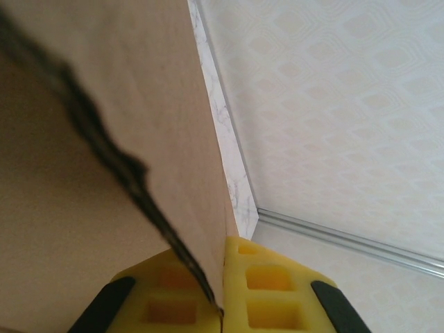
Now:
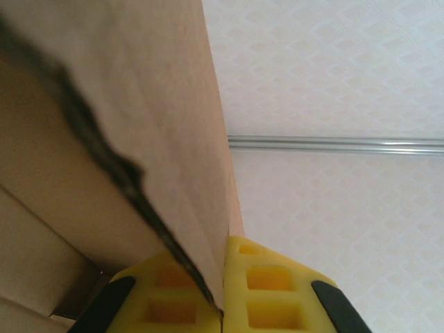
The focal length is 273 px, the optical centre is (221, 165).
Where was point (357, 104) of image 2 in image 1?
[411, 221]
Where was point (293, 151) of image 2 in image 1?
[329, 244]
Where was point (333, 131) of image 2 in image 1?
[378, 236]
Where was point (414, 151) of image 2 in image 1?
out of view
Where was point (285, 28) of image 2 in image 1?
[343, 139]
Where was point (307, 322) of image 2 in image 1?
on the gripper
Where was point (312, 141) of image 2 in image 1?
[352, 239]
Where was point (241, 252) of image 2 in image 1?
on the gripper
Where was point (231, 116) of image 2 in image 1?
[271, 195]
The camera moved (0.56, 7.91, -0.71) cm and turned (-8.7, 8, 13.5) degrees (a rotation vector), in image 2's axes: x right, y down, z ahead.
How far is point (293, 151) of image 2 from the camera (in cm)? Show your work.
In image 1: (329, 244)
Lens distortion: small
Without the rotation = (329, 244) rotated by (8.7, -8, -13.5) degrees = (295, 178)
Parallax in y = 178 - 151 = 27 px
Pixels from centre = 178 - 165 = 13 px
Depth = (focal length × move down - pixels from centre × move ahead) / parallax = (273 × 7.91 - 13 × (-0.71)) / 27 = (2159.43 - (-9.23)) / 27 = 2168.66 / 27 = 80.3 cm
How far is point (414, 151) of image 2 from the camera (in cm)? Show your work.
In image 1: out of view, so can't triangulate
Depth ≈ 72.7 cm
